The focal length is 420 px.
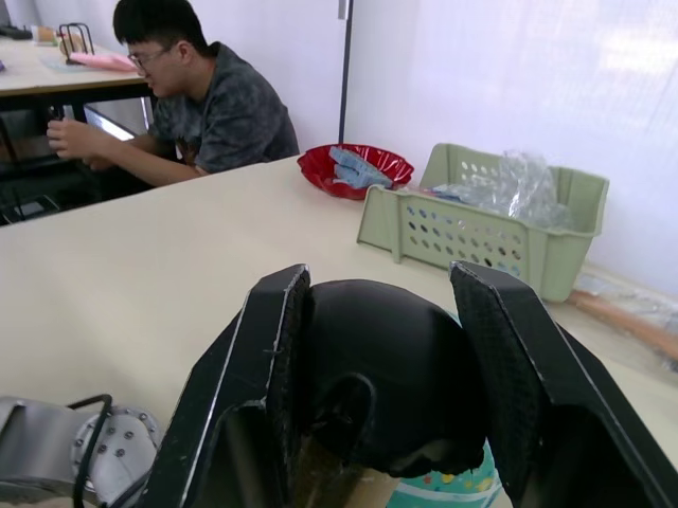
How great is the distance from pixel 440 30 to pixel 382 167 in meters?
0.299

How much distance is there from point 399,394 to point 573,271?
1.742ft

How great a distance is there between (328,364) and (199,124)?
4.275ft

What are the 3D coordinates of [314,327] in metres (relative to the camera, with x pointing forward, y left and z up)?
(0.080, 0.005, -0.015)

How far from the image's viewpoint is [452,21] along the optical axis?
0.811 m

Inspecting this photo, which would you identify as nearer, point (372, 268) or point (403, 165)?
point (372, 268)

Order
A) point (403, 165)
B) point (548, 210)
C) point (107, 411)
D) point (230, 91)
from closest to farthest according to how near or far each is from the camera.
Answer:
point (107, 411) → point (548, 210) → point (403, 165) → point (230, 91)

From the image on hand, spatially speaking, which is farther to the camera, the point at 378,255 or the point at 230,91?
the point at 230,91

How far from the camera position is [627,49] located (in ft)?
2.054

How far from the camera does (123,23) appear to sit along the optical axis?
1.040m

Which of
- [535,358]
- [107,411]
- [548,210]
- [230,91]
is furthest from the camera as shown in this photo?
[230,91]

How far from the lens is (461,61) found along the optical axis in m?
0.825

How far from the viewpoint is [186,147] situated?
1.335m

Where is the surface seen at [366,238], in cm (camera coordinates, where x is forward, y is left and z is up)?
(66.7, -4.6, 1.9)

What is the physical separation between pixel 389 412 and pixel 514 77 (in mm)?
840

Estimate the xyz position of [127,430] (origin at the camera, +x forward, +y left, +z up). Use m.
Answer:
(0.299, 0.153, -0.131)

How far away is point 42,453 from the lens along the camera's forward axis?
0.282 metres

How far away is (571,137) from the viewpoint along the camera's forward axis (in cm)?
71.8

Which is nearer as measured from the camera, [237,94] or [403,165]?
[403,165]

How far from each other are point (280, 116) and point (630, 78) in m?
0.853

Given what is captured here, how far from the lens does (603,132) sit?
2.236 ft

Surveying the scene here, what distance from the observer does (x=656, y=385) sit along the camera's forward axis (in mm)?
447

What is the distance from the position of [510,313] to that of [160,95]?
1313 mm
